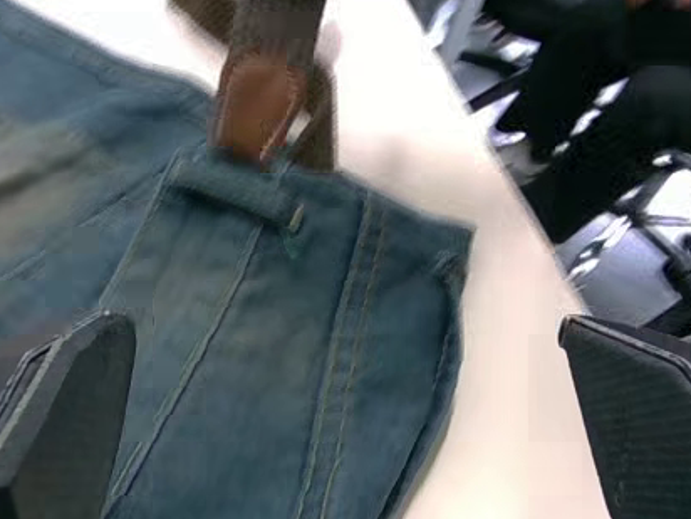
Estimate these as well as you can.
Measure the straight-line distance from the point at (109, 84) to the point at (623, 472). (in millimetres) Number only. -> 311
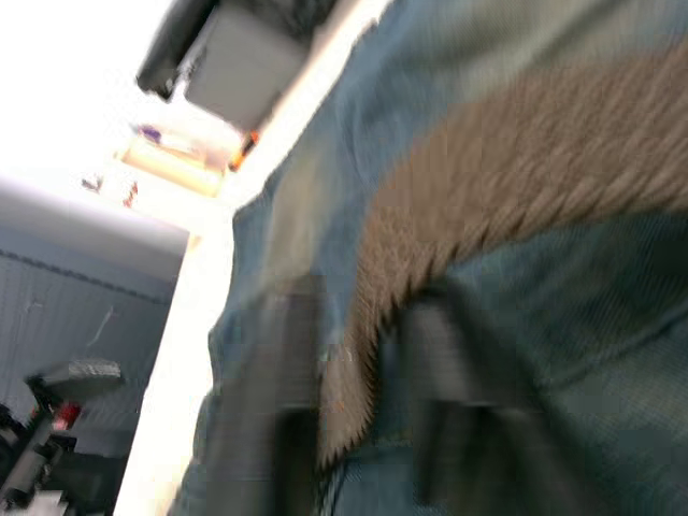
Measure the straight-line distance from the point at (493, 211) to the belt at (516, 182). (in millimetres) Number only. -> 6
